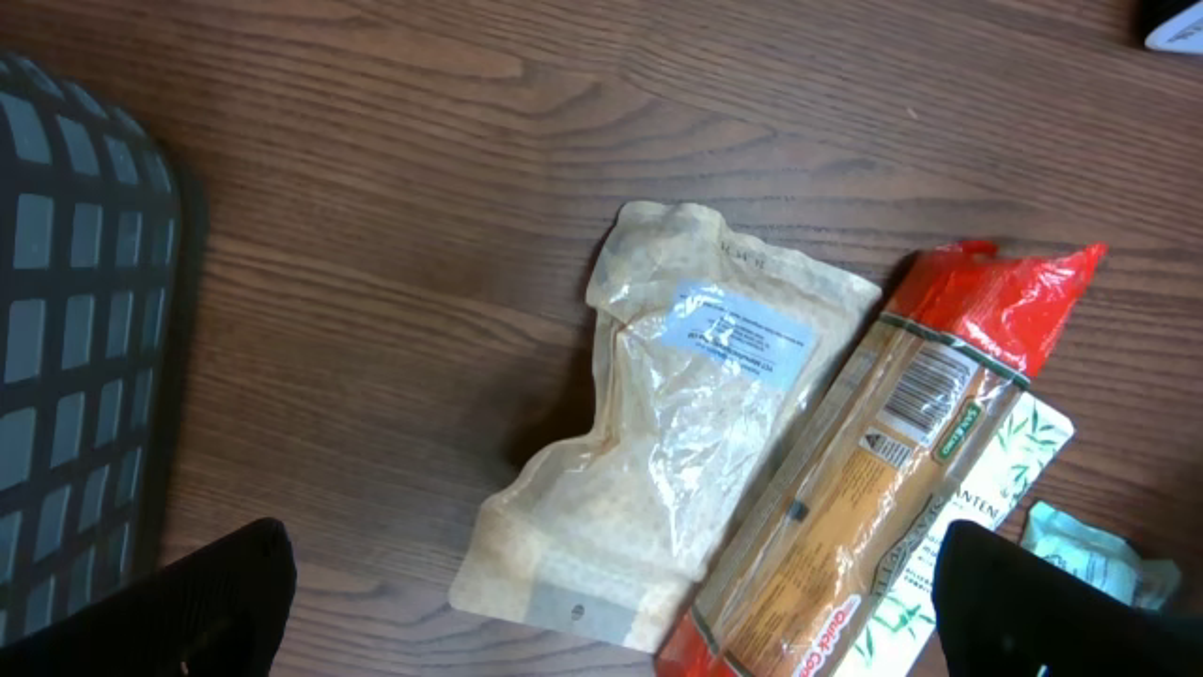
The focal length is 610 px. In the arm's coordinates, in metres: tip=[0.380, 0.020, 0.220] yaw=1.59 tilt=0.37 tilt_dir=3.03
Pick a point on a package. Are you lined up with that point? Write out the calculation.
Package: pixel (728, 316)
Where the gripper would land: (579, 365)
Offset right in the image ~ 0.069 m
Offset up in the image ~ 0.029 m
Image right, in the arm's axes = (cos(yaw), sin(yaw)) = (cos(1.59), sin(1.59)) = (-0.019, 1.000)
Image up, in the arm's axes = (-sin(yaw), cos(yaw)) = (-1.000, -0.019)
Move = offset right * image right + offset up * image up = 0.069 * (-0.019, 1.000) + 0.029 * (-1.000, -0.019) = (-0.030, 0.068) m
New position = tip + move = (0.380, 0.020) + (-0.030, 0.068) = (0.350, 0.088) m
Length of the move = sqrt((-0.030)**2 + 0.068**2) = 0.074 m
Lined up (within 0.02 m)? 0.074 >= 0.02, so no
